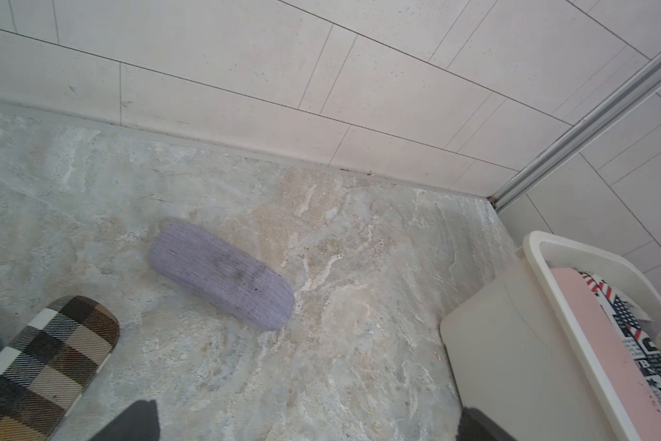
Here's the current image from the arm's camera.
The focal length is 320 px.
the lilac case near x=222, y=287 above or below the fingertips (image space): above
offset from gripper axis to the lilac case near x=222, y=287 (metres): left by 0.090, down by 0.111
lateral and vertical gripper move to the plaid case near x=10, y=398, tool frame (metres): left by 0.202, down by 0.106
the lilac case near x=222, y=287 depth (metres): 0.326
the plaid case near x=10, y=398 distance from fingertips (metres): 0.243
